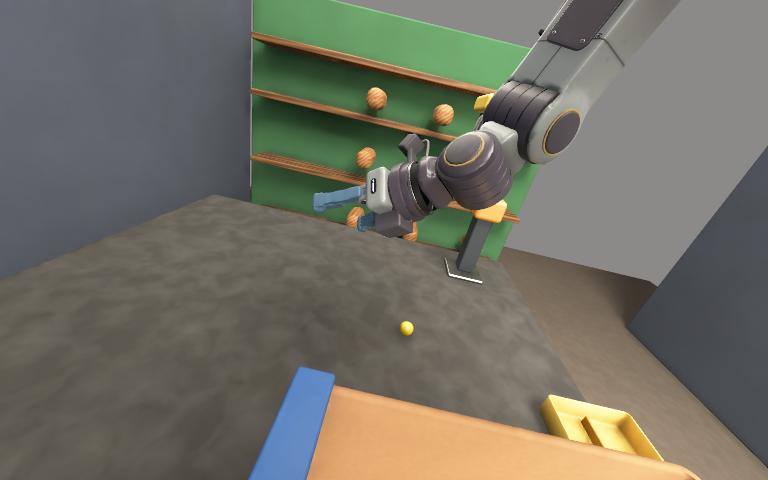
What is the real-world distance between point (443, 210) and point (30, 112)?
5.528 ft

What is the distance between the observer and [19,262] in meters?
0.72

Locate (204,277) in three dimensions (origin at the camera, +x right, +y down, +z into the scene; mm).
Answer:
(-351, 73, 537)

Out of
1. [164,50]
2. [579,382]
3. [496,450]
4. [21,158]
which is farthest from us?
[579,382]

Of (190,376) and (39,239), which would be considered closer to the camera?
(190,376)

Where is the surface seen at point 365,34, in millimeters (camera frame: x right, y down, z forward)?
(-97, -1075, 1437)

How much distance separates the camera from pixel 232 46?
1.32m

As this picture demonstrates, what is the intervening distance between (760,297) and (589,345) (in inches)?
32.84

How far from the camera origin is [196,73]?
1150 mm

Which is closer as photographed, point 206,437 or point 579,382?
point 206,437

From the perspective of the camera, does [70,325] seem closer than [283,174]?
Yes

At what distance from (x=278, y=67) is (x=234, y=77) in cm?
26.2

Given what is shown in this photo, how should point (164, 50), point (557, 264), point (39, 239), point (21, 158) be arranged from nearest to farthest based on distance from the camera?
1. point (21, 158)
2. point (39, 239)
3. point (164, 50)
4. point (557, 264)

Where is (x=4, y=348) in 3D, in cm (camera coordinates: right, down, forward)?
(-47.5, 13.6, 34.4)

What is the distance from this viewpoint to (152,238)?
0.61 meters

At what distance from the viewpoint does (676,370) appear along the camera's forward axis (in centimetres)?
175.3

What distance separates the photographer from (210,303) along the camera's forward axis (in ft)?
1.58

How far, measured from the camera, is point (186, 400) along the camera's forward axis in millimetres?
336

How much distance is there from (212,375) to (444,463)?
1.042 ft

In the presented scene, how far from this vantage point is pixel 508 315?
64.5 centimetres

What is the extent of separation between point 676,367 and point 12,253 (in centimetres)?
311.6

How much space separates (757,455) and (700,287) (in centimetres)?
86.5

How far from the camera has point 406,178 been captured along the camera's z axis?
0.29 meters
